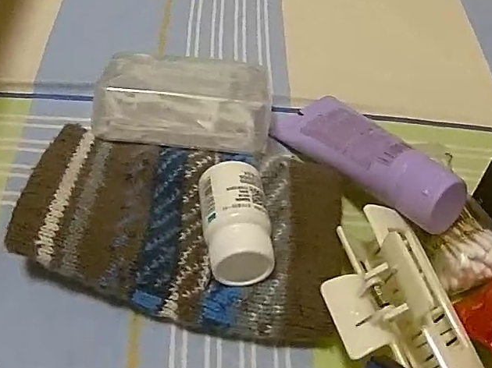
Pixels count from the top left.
**Question:** Between the striped knit hat at column 133, row 238 and the white pill bottle at column 235, row 224, how far is it?
**Answer:** roughly 1.7 inches

**Question:** Which is nearer in depth, the white pill bottle at column 235, row 224 or the purple tube at column 366, row 161?
**Answer:** the white pill bottle

**Question:** how wide is the white pill bottle at column 235, row 224, more than 2.5 inches?
**Answer:** no

**Question:** longest dimension the white pill bottle at column 235, row 224
**Answer:** roughly 2.0 inches

